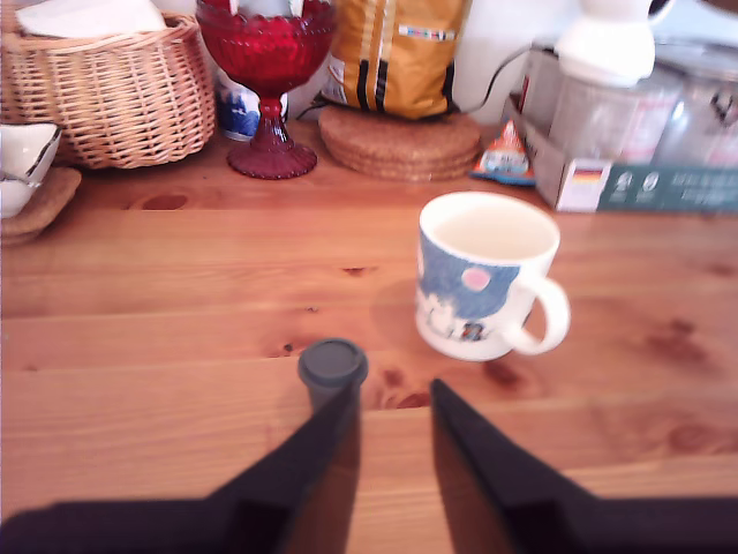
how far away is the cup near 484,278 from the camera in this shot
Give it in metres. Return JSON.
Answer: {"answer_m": 0.29}
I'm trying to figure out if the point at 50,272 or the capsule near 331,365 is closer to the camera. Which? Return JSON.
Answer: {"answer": "capsule near 331,365"}
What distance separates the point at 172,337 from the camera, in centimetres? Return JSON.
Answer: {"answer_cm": 33}
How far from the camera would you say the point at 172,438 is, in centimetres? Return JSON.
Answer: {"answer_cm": 27}
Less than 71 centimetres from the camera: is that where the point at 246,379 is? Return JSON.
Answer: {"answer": true}
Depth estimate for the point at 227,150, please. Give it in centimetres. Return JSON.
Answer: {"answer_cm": 57}
